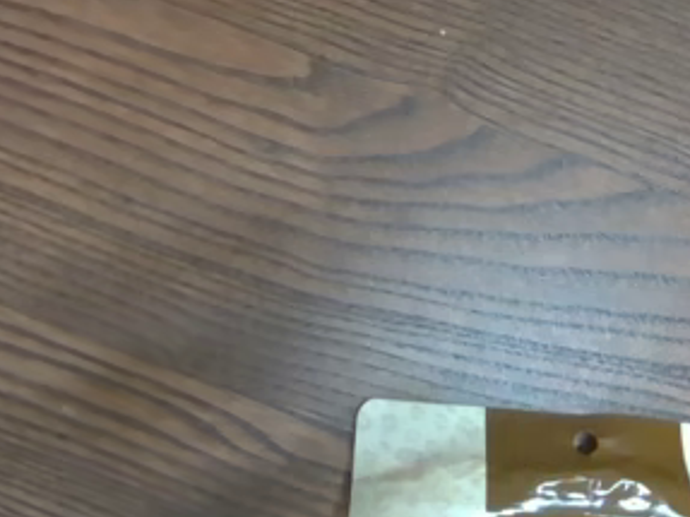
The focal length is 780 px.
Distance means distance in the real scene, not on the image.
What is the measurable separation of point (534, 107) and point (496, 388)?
0.340ft

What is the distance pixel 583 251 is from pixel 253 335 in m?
0.121

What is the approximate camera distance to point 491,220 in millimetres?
279

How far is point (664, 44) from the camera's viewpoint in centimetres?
29.1

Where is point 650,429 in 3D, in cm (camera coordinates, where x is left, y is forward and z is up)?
(-10.6, 26.4, -5.9)

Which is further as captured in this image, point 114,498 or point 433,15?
point 433,15

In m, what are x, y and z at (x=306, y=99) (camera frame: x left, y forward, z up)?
(0.014, 0.284, 0.057)

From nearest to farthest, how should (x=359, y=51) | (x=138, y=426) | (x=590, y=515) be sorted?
(x=590, y=515), (x=138, y=426), (x=359, y=51)

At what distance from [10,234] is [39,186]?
0.019m

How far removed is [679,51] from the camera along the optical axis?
0.291 meters

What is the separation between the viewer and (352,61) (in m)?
0.287

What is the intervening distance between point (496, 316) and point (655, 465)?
7.2 cm

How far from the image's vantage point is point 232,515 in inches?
10.33

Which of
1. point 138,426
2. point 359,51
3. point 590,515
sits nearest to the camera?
point 590,515

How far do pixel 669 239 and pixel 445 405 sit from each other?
4.01 inches

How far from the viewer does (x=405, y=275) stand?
0.904ft

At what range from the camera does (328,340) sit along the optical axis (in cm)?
27.2

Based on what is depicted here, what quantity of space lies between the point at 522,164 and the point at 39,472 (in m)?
0.199

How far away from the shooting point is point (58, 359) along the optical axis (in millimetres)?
269

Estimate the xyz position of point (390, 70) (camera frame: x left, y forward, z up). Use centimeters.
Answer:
(-1.7, 28.7, 6.8)

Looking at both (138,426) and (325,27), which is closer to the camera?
(138,426)

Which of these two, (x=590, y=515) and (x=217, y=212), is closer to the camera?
(x=590, y=515)

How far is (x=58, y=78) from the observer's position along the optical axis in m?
0.283
